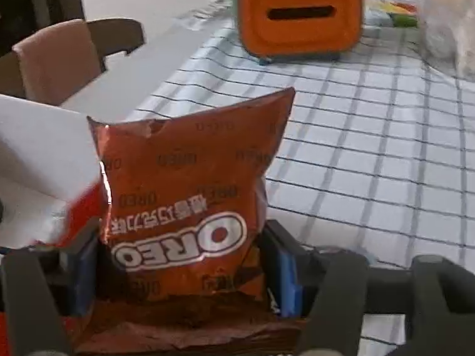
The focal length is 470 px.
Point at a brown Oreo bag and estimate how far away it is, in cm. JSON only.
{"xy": [183, 220], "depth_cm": 11.8}
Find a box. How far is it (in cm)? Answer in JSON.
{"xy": [30, 152], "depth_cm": 44.5}
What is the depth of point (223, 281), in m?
0.112
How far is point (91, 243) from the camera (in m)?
0.116
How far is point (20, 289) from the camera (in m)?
0.076
